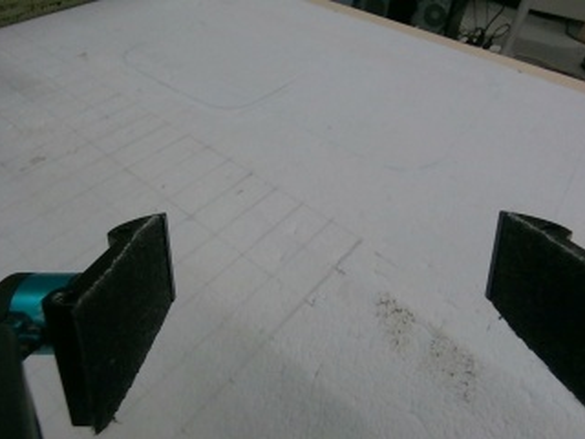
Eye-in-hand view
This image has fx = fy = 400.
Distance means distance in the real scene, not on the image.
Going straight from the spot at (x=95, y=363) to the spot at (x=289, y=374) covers 0.104 m.
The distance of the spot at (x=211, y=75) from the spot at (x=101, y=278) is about 0.283 m.
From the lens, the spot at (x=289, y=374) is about 0.157 m away.
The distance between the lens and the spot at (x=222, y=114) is 0.283 m.
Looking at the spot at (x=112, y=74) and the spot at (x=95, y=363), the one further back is the spot at (x=112, y=74).
